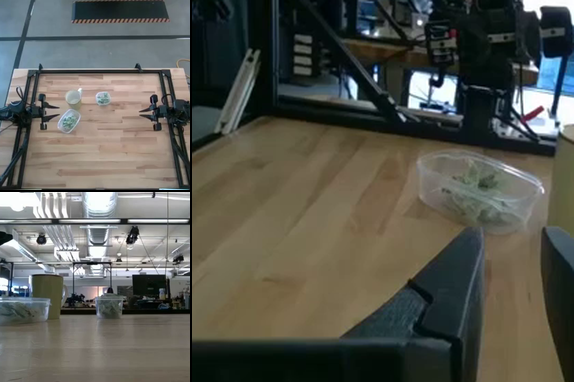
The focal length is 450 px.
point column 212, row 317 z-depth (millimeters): 348
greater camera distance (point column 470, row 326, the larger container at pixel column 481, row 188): larger container at pixel column 481, row 188
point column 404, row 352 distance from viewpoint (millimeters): 36
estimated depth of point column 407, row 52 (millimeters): 1758
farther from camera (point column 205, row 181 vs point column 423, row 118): point column 423, row 118
